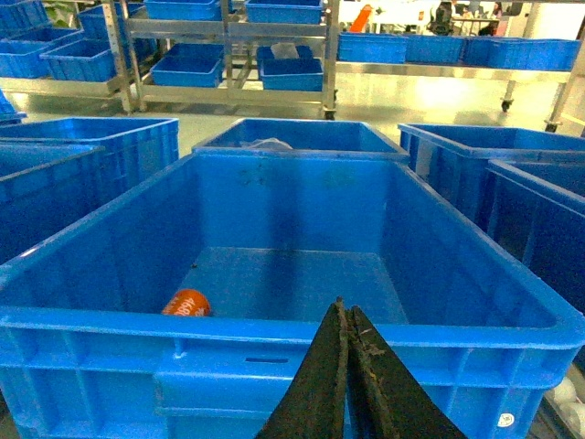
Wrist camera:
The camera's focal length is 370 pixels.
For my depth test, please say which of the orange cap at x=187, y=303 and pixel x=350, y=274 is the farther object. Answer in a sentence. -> Pixel x=350, y=274 is further away.
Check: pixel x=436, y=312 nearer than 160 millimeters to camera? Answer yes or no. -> No.
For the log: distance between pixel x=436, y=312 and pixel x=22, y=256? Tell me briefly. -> Looks like 333 millimeters.
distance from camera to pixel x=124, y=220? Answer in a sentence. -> Pixel x=124, y=220 sits about 336 millimeters away.
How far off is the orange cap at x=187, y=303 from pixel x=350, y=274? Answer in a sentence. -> My estimate is 241 millimeters.
